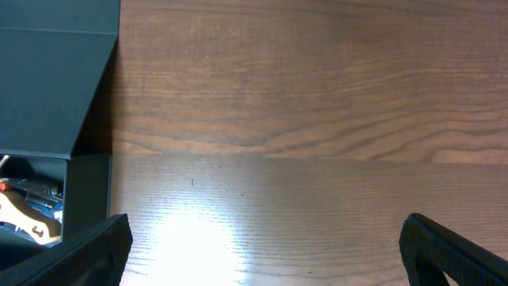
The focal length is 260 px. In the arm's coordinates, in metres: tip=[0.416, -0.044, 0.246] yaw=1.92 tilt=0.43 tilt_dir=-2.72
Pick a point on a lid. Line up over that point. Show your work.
Lid: pixel (57, 46)
Going straight down, the gripper lands at: (259, 168)
Error right in the image: about -0.276 m
Error up in the image: about 0.165 m
Image right, in the arm's axes = (cos(yaw), sin(yaw)) = (cos(1.92), sin(1.92)) = (-0.342, 0.940)
Image up, in the arm's axes = (-sin(yaw), cos(yaw)) = (-0.940, -0.342)
Move = error right * image right + error up * image up = -0.276 * (-0.342, 0.940) + 0.165 * (-0.940, -0.342) = (-0.061, -0.316) m
New position = tip + move = (0.416, -0.044) + (-0.061, -0.316) = (0.355, -0.360) m
Length of the move = sqrt((-0.061)^2 + (-0.316)^2) = 0.322 m
Lined up already (within 0.02 m)? 0.322 >= 0.02, so no
